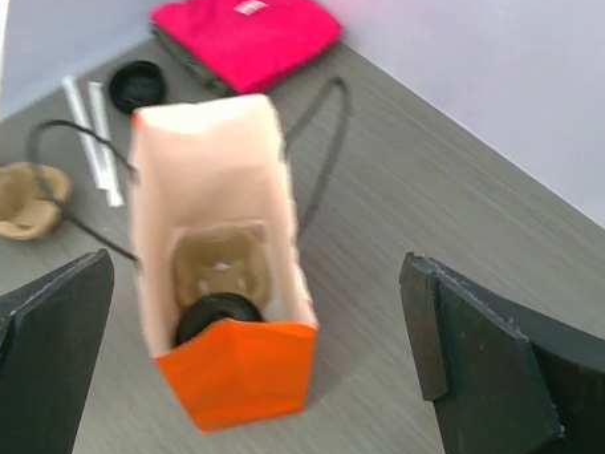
Prompt: How far does the camera sit from the spot at x=24, y=90? In cm, please.
Response: The camera is 80.5 cm from the spot at x=24, y=90.

Prompt: Which of these is closer to the viewer: the spot at x=126, y=52 or the spot at x=507, y=129?
Response: The spot at x=507, y=129, by the look of it.

Prompt: Would the spot at x=463, y=151 be more than 160 cm from the camera in this shot? (yes/no)
Response: no

